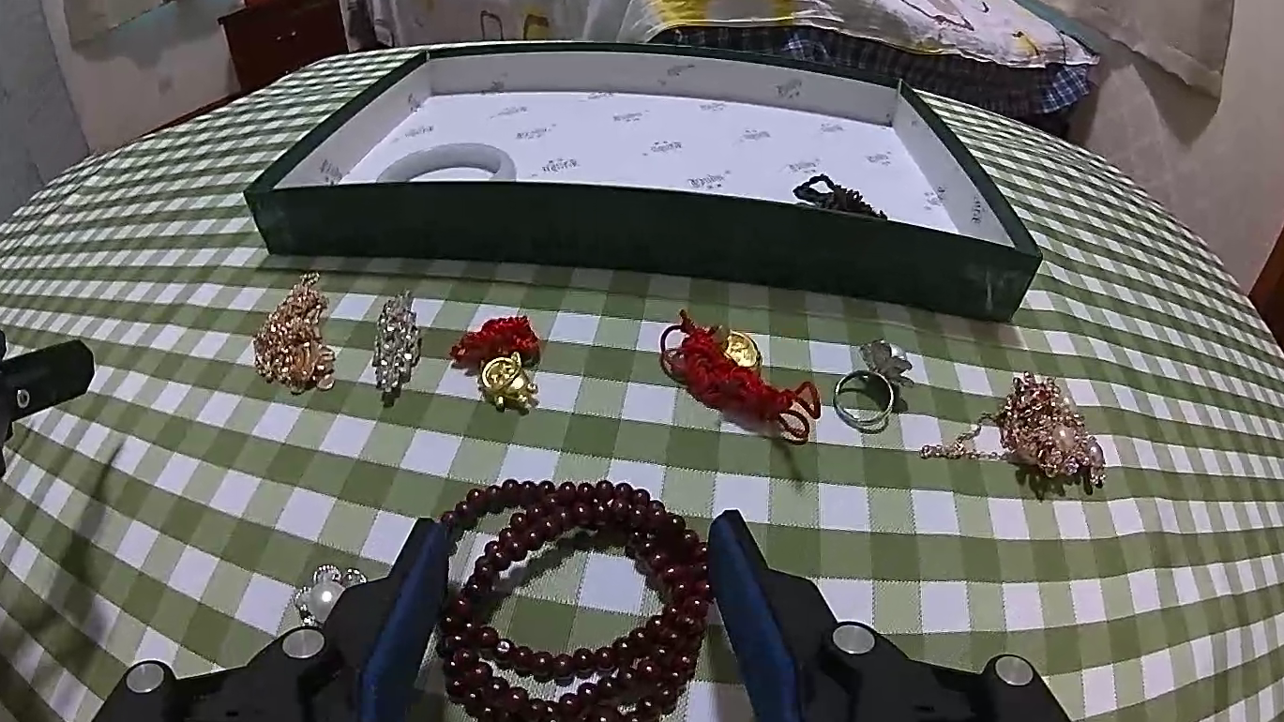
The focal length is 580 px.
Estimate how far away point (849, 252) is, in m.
0.186
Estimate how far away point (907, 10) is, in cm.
65.8
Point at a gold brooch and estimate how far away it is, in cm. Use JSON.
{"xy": [506, 382], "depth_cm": 17.0}
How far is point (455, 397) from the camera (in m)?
0.176
